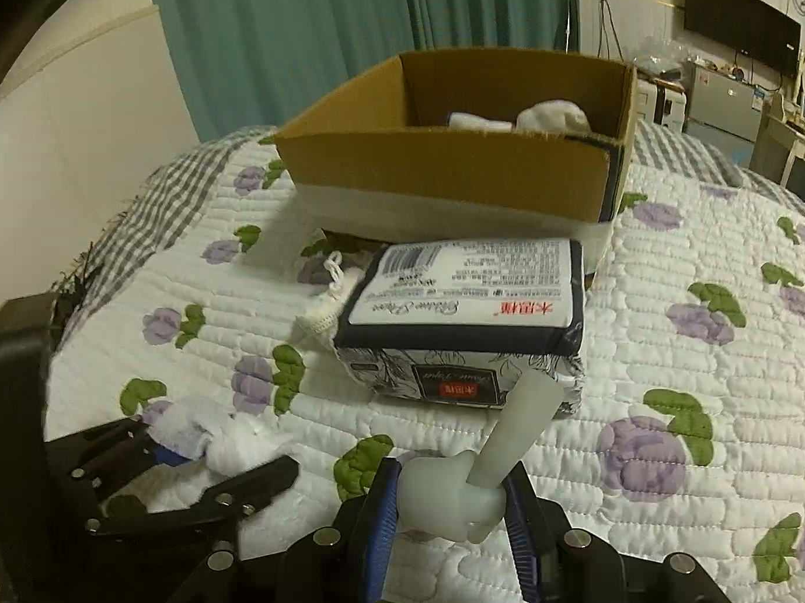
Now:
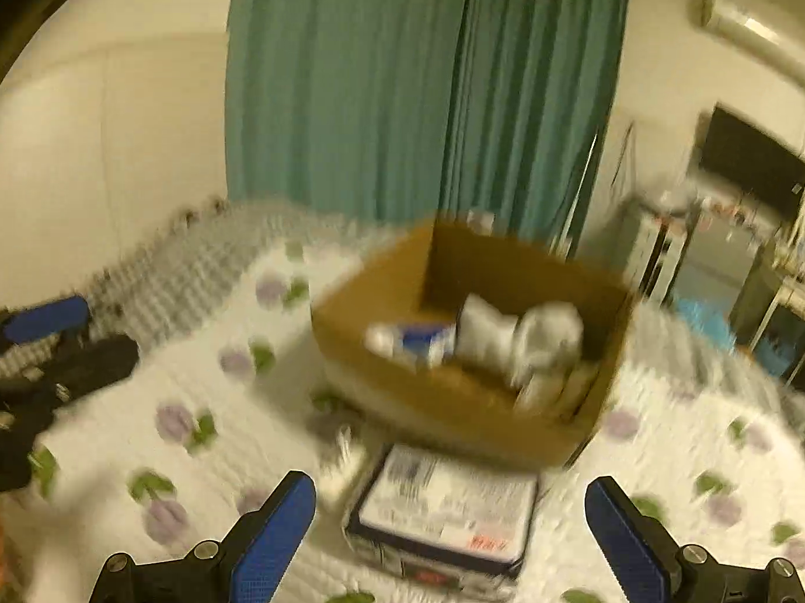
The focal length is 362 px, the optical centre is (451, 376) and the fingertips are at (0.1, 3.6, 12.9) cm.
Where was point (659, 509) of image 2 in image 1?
[730, 298]
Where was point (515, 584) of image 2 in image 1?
[575, 368]
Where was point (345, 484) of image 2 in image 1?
[338, 308]
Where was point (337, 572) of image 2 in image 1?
[343, 421]
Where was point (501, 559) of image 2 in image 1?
[547, 323]
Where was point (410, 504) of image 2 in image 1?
[412, 290]
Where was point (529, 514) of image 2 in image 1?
[572, 273]
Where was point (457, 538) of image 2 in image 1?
[480, 309]
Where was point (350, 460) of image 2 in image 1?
[344, 284]
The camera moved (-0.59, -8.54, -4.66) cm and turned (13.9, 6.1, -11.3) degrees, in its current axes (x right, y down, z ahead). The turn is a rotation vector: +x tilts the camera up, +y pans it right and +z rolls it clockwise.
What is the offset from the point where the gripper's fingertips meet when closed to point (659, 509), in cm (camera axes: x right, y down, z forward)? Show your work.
Match in image 1: (730, 298)
Lens distortion: too large to triangulate
Estimated depth ≈ 26.4 cm
Right of the camera ≈ 18.3 cm
Down from the camera ≈ 11.7 cm
From the fingertips = (right, down, depth) - fingertips = (18.3, 11.7, 26.4) - (0.1, 3.6, 12.9) = (18.2, 8.1, 13.5) cm
Between the fingers? no
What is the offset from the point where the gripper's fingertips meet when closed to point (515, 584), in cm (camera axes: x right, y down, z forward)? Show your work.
Match in image 1: (575, 368)
Lens distortion: too large to triangulate
Estimated depth ≈ 18.7 cm
Right of the camera ≈ 3.8 cm
Down from the camera ≈ 12.3 cm
From the fingertips = (right, down, depth) - fingertips = (3.8, 12.3, 18.7) - (0.1, 3.6, 12.9) = (3.7, 8.7, 5.8) cm
Between the fingers? no
